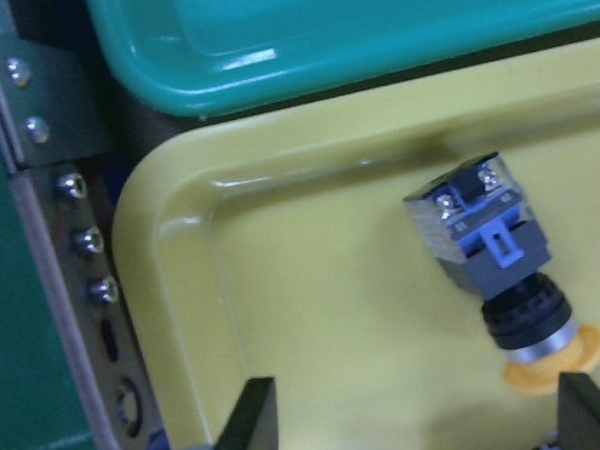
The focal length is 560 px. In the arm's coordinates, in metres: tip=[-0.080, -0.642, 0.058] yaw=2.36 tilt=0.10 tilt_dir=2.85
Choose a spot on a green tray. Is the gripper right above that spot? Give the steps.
Green tray: pixel (229, 9)
Going straight down, the gripper lands at: (391, 333)
Error right in the picture ≈ -0.056 m
Error up in the picture ≈ 0.122 m
Picture right, in the arm's axes = (cos(yaw), sin(yaw)) = (cos(2.36), sin(2.36)) = (-0.710, 0.704)
Picture up, in the arm's axes = (-sin(yaw), cos(yaw)) = (-0.704, -0.710)
Move = error right × picture right + error up × picture up = -0.056 × (-0.710, 0.704) + 0.122 × (-0.704, -0.710) = (-0.046, -0.126) m
Target = tip + move = (-0.080, -0.642) + (-0.046, -0.126) = (-0.126, -0.768) m
Length of the move = √((-0.046)² + (-0.126)²) = 0.134 m
Lined up (within 0.02 m)? 0.134 ≥ 0.02, so no
